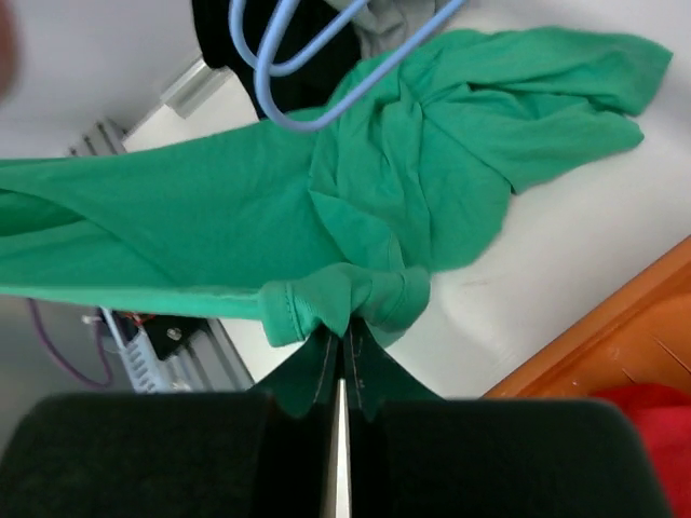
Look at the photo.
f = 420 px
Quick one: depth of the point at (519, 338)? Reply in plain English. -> 356 mm from the camera.
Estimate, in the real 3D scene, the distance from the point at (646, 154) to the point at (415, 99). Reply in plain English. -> Just about 210 mm.
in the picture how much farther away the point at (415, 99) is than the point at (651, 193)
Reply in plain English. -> by 58 mm
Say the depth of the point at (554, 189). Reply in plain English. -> It's roughly 381 mm from the lens.
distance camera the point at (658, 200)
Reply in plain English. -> Maybe 349 mm.
